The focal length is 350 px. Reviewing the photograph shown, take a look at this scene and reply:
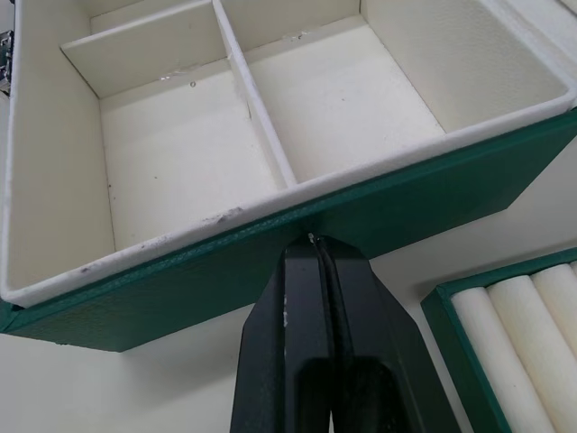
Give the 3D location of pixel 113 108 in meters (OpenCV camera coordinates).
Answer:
(-0.095, -0.058, 0.191)

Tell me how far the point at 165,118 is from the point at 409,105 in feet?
0.400

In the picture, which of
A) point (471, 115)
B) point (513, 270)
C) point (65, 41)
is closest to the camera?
point (513, 270)

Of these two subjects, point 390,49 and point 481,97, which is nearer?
point 481,97

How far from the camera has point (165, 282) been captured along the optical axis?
0.090 meters

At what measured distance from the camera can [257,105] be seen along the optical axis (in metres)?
0.136

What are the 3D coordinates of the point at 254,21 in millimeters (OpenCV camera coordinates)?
(-17, -100, 180)

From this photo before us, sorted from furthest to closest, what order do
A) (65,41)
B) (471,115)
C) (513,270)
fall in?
(65,41) > (471,115) > (513,270)

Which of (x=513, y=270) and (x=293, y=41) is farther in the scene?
(x=293, y=41)

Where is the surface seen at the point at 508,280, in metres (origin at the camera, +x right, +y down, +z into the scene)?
(0.070, 0.021, 0.111)

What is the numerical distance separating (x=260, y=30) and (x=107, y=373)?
17.5 cm

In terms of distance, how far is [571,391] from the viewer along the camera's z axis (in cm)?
9.8

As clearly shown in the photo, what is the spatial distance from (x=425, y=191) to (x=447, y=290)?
0.037 metres

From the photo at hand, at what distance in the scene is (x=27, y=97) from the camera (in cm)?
12.7

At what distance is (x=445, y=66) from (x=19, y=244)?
6.32 inches

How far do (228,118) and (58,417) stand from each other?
14.1 centimetres

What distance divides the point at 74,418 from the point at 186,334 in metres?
0.047

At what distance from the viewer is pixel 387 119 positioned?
163mm

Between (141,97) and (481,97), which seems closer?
(481,97)

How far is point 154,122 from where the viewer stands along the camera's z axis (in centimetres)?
18.2

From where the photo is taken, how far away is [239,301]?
0.424 ft

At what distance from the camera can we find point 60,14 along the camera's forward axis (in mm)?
181

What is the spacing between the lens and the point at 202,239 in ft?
0.279
